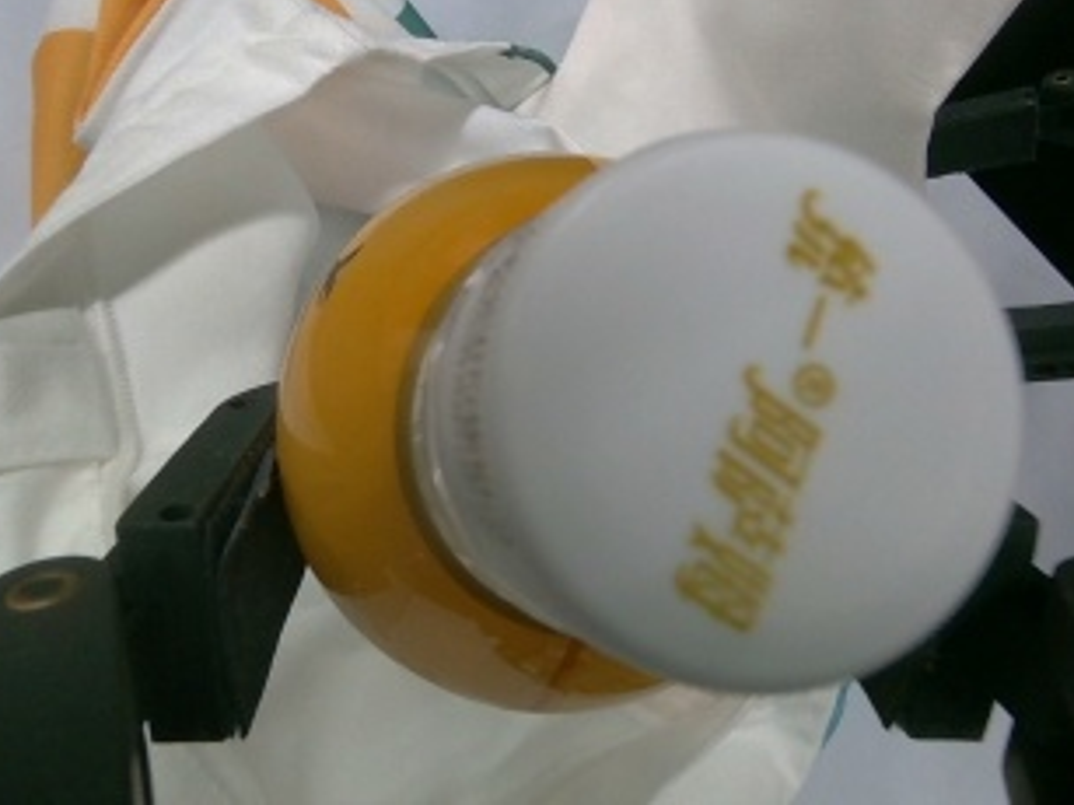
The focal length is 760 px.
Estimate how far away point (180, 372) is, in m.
0.17
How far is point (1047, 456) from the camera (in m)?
0.36
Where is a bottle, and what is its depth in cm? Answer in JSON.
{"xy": [652, 376], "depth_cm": 4.5}
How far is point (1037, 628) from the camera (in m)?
0.07
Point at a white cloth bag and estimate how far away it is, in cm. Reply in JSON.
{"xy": [162, 229], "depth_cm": 18.1}
